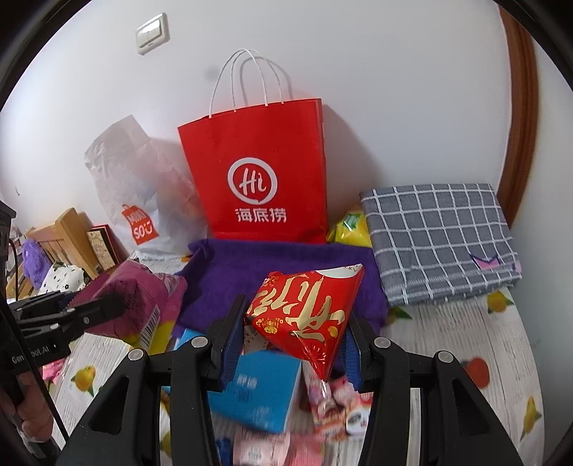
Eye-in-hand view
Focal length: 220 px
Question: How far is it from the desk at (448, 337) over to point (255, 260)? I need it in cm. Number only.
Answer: 35.9

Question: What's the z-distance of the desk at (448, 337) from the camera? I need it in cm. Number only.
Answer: 24.2

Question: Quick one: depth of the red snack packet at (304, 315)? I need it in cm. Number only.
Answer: 8.7

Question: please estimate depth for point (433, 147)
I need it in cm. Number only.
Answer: 34.9

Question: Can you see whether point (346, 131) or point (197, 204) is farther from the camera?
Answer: point (197, 204)

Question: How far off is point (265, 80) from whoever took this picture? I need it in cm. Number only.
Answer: 31.9

